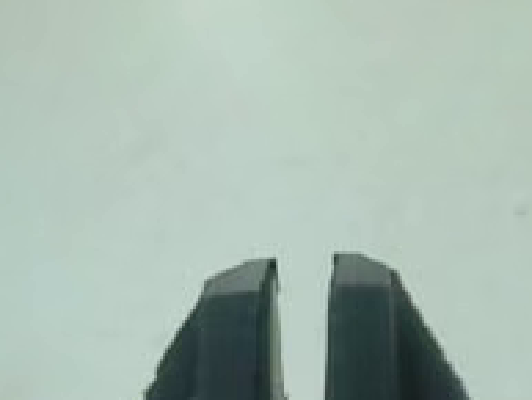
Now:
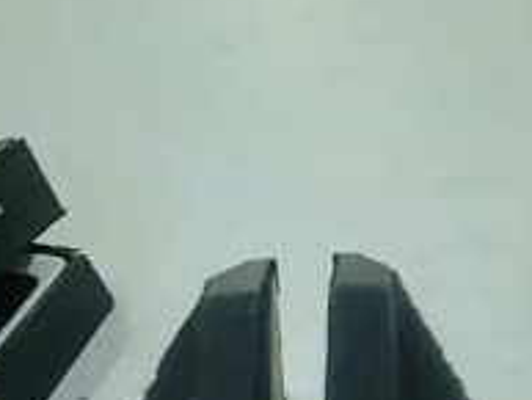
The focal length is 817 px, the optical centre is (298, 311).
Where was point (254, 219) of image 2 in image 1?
[139, 345]
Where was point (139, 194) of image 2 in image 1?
[30, 307]
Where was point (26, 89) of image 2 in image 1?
out of view
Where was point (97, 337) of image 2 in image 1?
out of view
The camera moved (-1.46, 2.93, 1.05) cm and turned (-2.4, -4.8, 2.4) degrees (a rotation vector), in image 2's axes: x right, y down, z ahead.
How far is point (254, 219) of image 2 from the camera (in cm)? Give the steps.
Match in image 1: (139, 345)
Lens distortion: small
Without the rotation = (139, 345) rotated by (2.4, 4.8, -2.4) degrees = (210, 316)
Parallax in y = 316 − 219 = 97 px
Pixels from centre = 316 − 311 = 5 px
Depth = (focal length × move down − pixels from centre × move ahead) ÷ parallax = (817 × 2.93 − 5 × 1.05) ÷ 97 = (2393.81 − 5.25) ÷ 97 = 2388.56 ÷ 97 = 24.6 cm
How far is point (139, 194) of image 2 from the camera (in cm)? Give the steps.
Match in image 1: (30, 307)
Lens distortion: small
Without the rotation = (30, 307) rotated by (2.4, 4.8, -2.4) degrees = (103, 283)
Parallax in y = 283 − 194 = 89 px
Pixels from centre = 283 − 311 = -28 px
Depth = (focal length × move down − pixels from centre × move ahead) ÷ parallax = (817 × 2.93 − (-28) × 1.05) ÷ 89 = (2393.81 − (-29.4)) ÷ 89 = 2423.21 ÷ 89 = 27.2 cm
